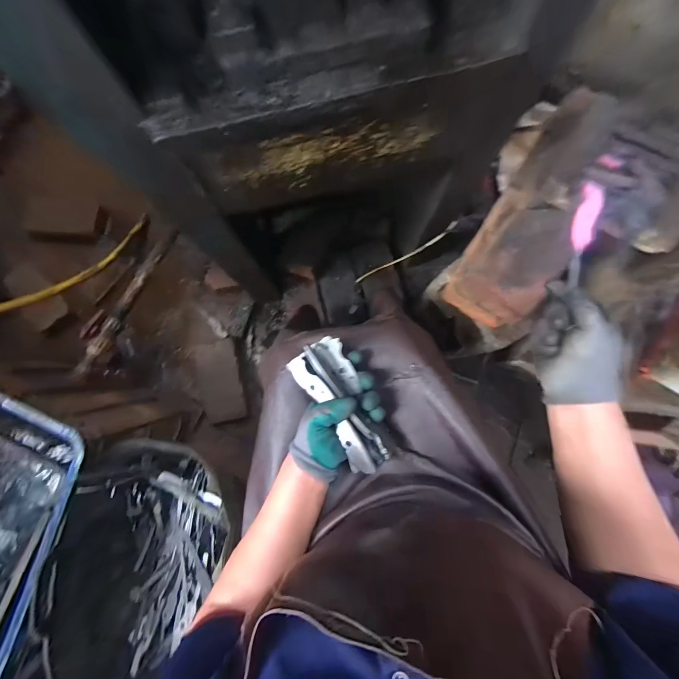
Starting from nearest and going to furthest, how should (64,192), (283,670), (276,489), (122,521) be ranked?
1. (283,670)
2. (276,489)
3. (122,521)
4. (64,192)

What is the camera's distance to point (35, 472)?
2.313ft

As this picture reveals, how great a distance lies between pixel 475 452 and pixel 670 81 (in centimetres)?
128.7

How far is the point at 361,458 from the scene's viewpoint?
37.4 cm

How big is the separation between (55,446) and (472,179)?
1.23 m

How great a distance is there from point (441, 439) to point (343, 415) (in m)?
0.14

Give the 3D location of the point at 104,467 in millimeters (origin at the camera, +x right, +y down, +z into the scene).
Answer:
(-447, 244, 561)

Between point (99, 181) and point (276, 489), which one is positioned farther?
point (99, 181)

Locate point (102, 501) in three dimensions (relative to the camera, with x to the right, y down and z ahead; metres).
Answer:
(-0.460, 0.315, 0.572)

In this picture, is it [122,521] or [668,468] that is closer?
[122,521]

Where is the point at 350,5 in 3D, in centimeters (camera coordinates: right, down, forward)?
(1.0, -31.5, 27.8)

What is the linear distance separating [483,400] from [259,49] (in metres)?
0.92

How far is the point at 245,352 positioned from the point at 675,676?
0.91 m

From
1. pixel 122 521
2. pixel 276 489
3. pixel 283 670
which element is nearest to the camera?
pixel 283 670

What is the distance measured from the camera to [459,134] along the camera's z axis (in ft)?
2.41

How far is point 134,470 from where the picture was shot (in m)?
0.61

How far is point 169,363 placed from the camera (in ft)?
3.19

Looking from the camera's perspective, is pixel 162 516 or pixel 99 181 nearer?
pixel 162 516

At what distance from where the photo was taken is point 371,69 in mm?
315

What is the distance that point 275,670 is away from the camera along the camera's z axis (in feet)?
0.61

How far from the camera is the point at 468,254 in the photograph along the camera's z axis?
0.54 metres

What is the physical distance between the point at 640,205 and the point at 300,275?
27.38 inches

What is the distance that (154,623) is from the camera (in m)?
0.61
